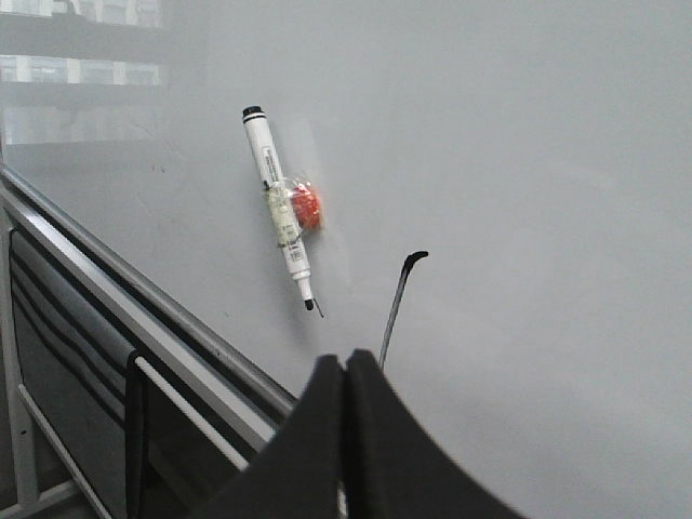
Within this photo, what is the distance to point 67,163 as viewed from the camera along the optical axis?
2.049ft

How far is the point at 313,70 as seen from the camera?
327mm

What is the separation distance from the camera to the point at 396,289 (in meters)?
0.31

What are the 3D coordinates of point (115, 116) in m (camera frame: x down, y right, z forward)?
(-0.128, -0.228, 0.517)

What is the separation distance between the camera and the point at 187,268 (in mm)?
475

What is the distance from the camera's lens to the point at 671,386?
219 millimetres

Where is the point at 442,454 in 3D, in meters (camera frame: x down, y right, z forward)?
(0.028, 0.013, 0.073)

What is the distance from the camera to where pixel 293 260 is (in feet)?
1.12

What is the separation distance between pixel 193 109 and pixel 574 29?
297mm

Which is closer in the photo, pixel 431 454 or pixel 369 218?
pixel 431 454

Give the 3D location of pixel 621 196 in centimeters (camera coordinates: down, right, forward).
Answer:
(-2.1, 11.1, 22.0)

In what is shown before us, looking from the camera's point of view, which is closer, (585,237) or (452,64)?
(585,237)

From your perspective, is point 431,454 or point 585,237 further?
point 585,237

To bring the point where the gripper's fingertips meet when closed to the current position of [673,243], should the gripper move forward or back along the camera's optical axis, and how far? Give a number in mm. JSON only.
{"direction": "forward", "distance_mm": 93}

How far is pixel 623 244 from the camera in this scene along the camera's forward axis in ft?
0.73

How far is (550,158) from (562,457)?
14.4 cm

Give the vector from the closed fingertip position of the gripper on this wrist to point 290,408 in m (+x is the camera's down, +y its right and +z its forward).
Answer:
(0.089, -0.046, 0.284)

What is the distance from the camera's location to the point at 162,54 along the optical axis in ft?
1.44

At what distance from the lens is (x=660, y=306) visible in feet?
0.71

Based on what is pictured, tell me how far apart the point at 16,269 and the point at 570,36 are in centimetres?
87.5

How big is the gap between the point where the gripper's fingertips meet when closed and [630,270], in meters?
0.16

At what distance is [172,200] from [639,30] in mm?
380

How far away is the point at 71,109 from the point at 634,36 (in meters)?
0.57

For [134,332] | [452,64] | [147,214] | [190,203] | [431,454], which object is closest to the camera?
[431,454]

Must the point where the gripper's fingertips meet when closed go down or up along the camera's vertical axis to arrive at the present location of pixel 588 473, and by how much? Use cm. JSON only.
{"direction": "down", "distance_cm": 7.4}

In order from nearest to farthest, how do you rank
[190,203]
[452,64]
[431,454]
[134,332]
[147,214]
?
[431,454]
[452,64]
[190,203]
[147,214]
[134,332]

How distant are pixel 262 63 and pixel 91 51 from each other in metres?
0.27
